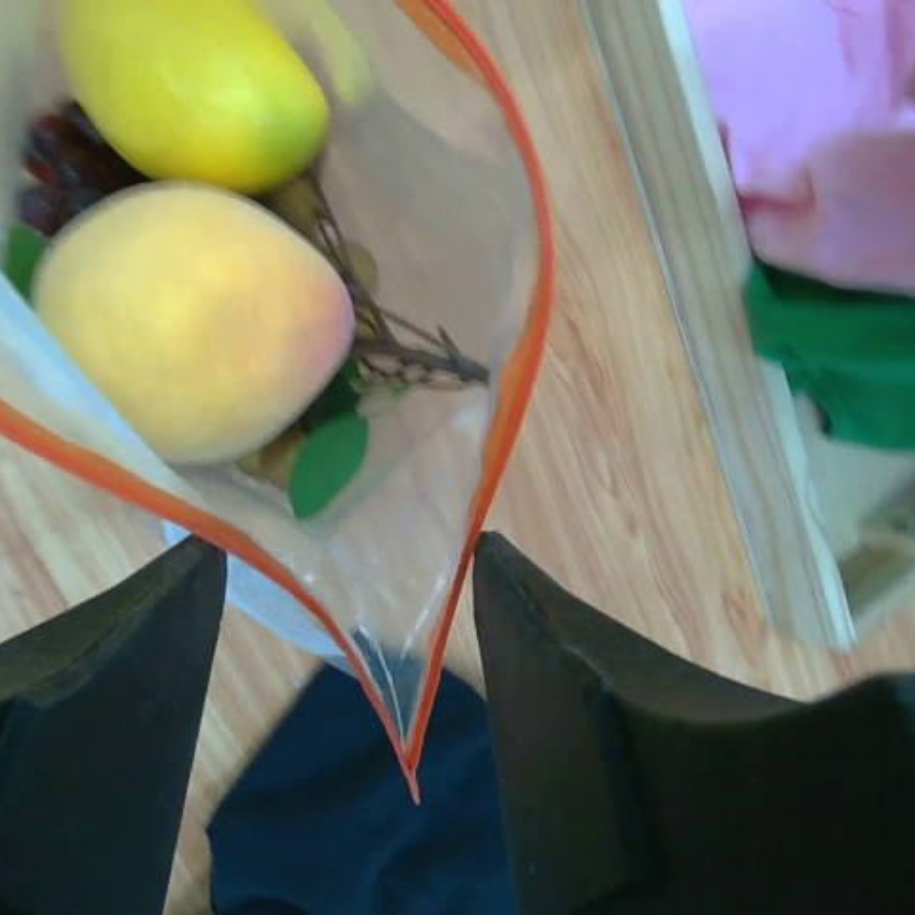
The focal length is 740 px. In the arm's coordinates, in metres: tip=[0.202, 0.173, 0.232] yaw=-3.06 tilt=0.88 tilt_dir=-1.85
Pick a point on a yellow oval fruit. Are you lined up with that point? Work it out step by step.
Yellow oval fruit: pixel (187, 300)
Spot straight below the gripper: (182, 467)
Gap right in the image ≈ -0.023 m
Gap up in the image ≈ 0.055 m
Image right, in the arm's axes = (cos(yaw), sin(yaw)) = (cos(-3.06), sin(-3.06)) = (-0.997, -0.082)
Image up, in the arm's axes = (-sin(yaw), cos(yaw)) = (0.082, -0.997)
Move = gap right × image right + gap up × image up = -0.023 × (-0.997, -0.082) + 0.055 × (0.082, -0.997) = (0.027, -0.053) m
New position = tip + move = (0.202, 0.173) + (0.027, -0.053) = (0.229, 0.120) m
Length of the move = √(0.027² + (-0.053)²) = 0.059 m
Lined up (within 0.02 m)? 0.059 ≥ 0.02, so no
